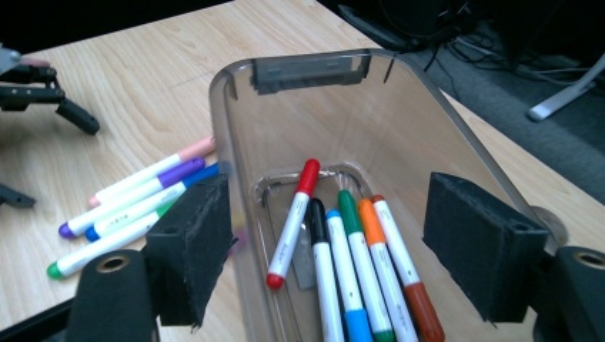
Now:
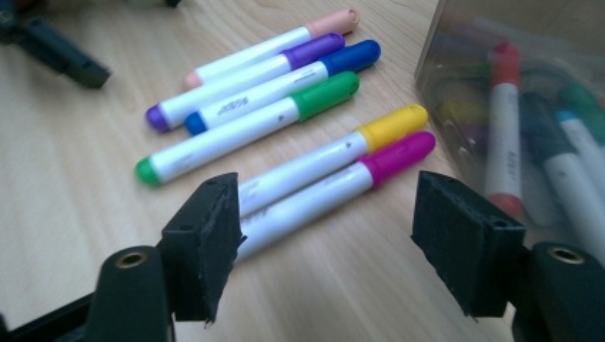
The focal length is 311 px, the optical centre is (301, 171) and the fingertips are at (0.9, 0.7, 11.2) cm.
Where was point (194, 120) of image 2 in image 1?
[91, 231]
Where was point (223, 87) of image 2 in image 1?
[114, 206]
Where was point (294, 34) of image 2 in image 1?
[169, 161]
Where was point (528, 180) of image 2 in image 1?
[305, 258]
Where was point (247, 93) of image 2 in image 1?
[129, 209]
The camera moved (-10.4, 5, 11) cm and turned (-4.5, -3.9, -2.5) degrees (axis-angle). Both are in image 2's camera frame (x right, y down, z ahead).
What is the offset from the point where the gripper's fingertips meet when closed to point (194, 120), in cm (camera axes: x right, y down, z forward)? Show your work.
In image 1: (91, 231)
Lens distortion: small
Without the rotation = (91, 231) rotated by (4.5, 3.9, 2.5) degrees = (121, 196)
Parallax in y = 196 - 120 = 76 px
Pixels from centre = 196 - 171 = 25 px
Depth = (focal length · move down - pixels from centre · move ahead) / parallax = (311 · 5 - 25 · 11) / 76 = (1555 - 275) / 76 = 1280 / 76 = 16.8 cm
Right of the camera = (x - centre x) · depth / focal length = (194 - 301) · 16.8 / 311 = -5.8 cm
Down from the camera = (y - centre y) · depth / focal length = (120 - 171) · 16.8 / 311 = -2.8 cm
From the fingertips = (right, down, depth) - fingertips = (-5.8, -2.8, 16.8) - (0.9, 0.7, 11.2) = (-6.7, -3.5, 5.6) cm
Is that point where the fingertips would close? no
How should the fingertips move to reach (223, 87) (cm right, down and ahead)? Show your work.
In image 1: (114, 206)
Lens distortion: small
Without the rotation = (114, 206) rotated by (4.5, 3.9, 2.5) degrees = (142, 173)
Parallax in y = 173 - 87 = 86 px
Pixels from centre = 173 - 171 = 2 px
Depth = (focal length · move down - pixels from centre · move ahead) / parallax = (311 · 5 - 2 · 11) / 86 = (1555 - 22) / 86 = 1533 / 86 = 17.8 cm
Right of the camera = (x - centre x) · depth / focal length = (223 - 301) · 17.8 / 311 = -4.5 cm
Down from the camera = (y - centre y) · depth / focal length = (87 - 171) · 17.8 / 311 = -4.8 cm
From the fingertips = (right, down, depth) - fingertips = (-4.5, -4.8, 17.8) - (0.9, 0.7, 11.2) = (-5.4, -5.5, 6.6) cm
Is that point where the fingertips would close? no
